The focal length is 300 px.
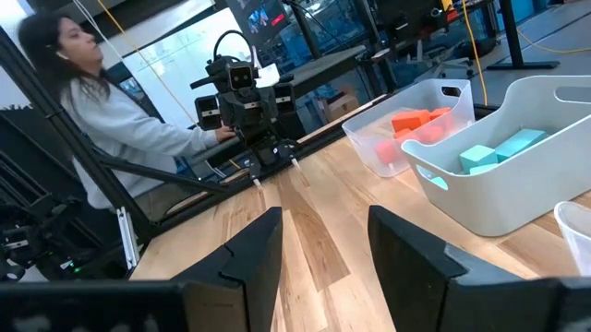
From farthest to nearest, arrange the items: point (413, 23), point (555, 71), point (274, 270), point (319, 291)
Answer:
point (555, 71)
point (413, 23)
point (319, 291)
point (274, 270)

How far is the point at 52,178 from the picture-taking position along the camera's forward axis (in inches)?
94.10

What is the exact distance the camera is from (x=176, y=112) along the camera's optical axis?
309.3 cm

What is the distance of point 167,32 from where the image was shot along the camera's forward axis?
297.2 cm

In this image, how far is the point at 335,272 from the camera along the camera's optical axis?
0.355 metres

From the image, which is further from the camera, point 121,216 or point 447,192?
point 121,216

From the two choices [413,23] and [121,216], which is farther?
[413,23]

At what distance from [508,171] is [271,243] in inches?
10.30

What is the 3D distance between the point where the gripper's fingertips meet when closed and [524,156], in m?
0.237

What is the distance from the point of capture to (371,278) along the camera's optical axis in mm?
323

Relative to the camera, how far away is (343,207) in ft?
1.564

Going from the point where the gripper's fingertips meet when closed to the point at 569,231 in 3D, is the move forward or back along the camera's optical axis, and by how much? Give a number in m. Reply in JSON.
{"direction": "forward", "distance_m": 0.071}

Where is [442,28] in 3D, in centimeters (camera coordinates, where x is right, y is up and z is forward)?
(113.5, 111.5, 237.5)

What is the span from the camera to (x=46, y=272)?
0.747 m

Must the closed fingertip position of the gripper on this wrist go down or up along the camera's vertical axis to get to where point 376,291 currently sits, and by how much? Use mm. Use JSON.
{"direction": "down", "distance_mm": 109}

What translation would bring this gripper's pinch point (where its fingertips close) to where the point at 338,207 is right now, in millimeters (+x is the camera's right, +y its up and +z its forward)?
(49, -47, 371)

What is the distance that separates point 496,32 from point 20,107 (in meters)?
5.289

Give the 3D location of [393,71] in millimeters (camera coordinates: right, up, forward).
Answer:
(1257, 1298, 4038)

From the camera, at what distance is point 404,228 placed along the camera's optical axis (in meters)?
0.085

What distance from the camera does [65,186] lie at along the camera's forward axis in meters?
2.455

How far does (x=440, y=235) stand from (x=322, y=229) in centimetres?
16.9

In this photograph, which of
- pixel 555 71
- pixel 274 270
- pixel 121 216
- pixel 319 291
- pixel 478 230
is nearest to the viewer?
pixel 274 270

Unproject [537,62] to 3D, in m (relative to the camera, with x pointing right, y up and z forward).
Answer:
(2.348, 1.042, 2.932)

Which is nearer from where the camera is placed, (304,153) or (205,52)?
(304,153)

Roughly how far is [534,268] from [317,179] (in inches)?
15.95

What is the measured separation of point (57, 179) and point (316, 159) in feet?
8.718

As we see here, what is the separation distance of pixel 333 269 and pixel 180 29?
3195 millimetres
